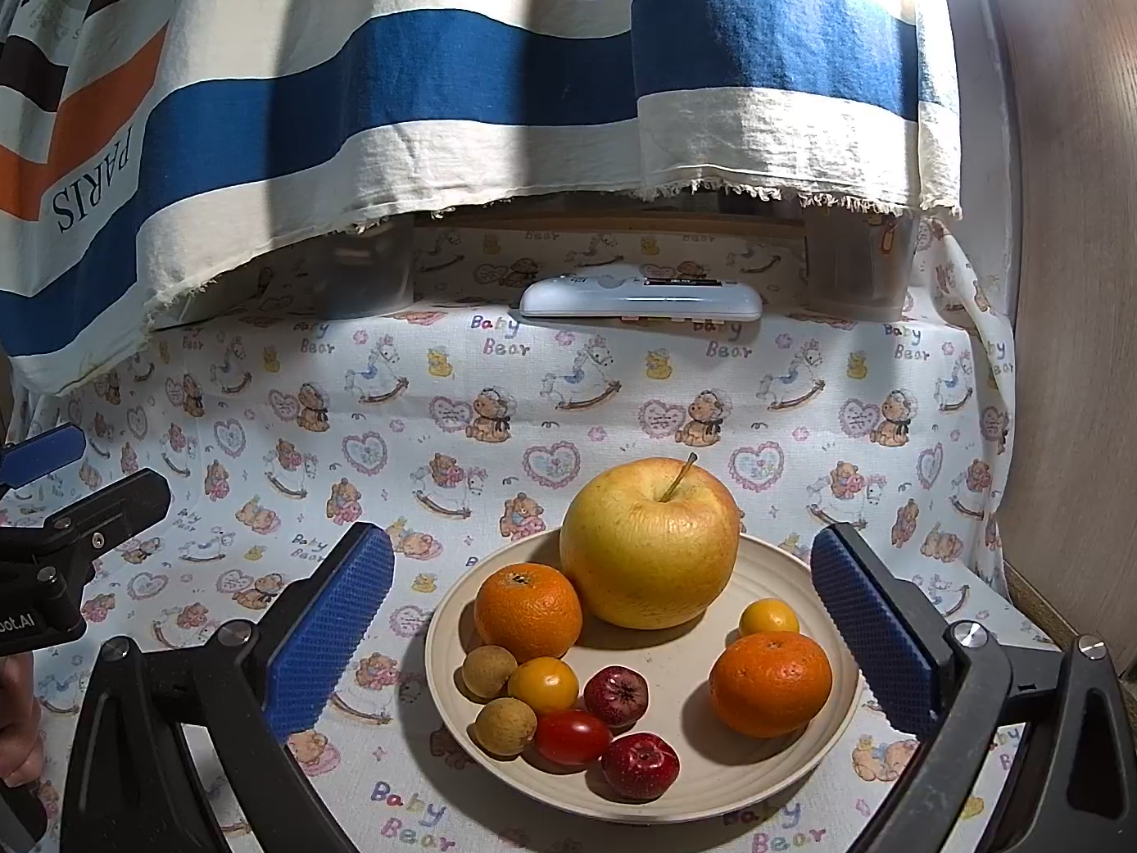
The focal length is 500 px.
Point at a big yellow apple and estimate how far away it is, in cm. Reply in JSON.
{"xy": [646, 561], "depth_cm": 20.6}
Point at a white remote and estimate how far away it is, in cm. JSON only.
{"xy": [605, 295], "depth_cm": 28.1}
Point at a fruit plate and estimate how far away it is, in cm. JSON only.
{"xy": [728, 772], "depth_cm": 14.4}
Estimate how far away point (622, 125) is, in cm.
29.9
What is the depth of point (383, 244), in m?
0.306
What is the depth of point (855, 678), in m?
0.161
